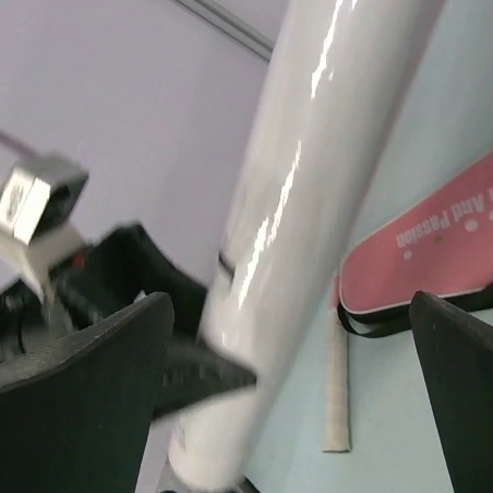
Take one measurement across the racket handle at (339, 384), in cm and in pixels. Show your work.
Physical span ≈ 13.9 cm
Opposite edges: (336, 452), (342, 326)
Span in the image = √((342 - 336)² + (452 - 326)²) = 126 px
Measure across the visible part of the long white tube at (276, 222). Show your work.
Physical span ≈ 6.1 cm
Opposite edges: (234, 205), (343, 249)
Span in the image = √((343 - 234)² + (249 - 205)²) = 118 px
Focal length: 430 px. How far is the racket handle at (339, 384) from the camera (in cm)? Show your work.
Depth = focal length · physical span / span in the image = 430 · 13.9 / 126 = 47.4 cm
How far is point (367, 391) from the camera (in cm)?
46.4
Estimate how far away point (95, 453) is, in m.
0.094
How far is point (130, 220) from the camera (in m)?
0.744
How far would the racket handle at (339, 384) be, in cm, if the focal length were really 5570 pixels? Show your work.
Depth = focal length · physical span / span in the image = 5570 · 13.9 / 126 = 614.5 cm
